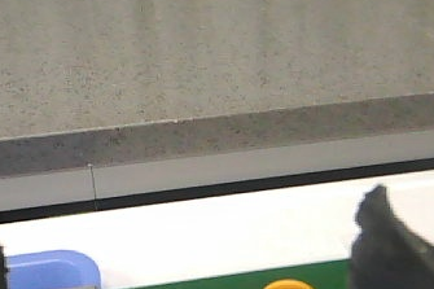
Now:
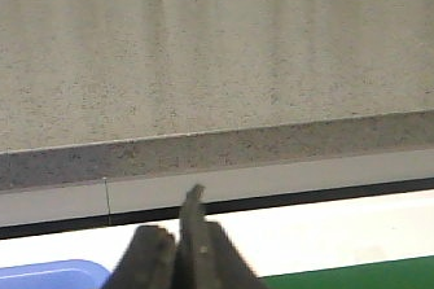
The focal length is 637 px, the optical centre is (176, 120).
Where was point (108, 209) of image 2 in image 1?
[94, 194]
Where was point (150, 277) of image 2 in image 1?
on the gripper
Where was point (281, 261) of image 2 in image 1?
[269, 248]
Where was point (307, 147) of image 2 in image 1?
[296, 131]
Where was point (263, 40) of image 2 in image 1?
[252, 17]
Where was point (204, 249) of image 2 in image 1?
on the gripper
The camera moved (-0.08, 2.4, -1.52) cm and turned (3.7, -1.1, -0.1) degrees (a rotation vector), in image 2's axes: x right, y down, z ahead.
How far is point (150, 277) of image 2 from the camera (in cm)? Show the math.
In image 1: it moves with the camera, so can't triangulate
Estimated depth ≈ 8.9 cm
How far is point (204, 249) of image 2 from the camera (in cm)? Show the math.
In image 1: it moves with the camera, so can't triangulate
Estimated depth ≈ 9.8 cm
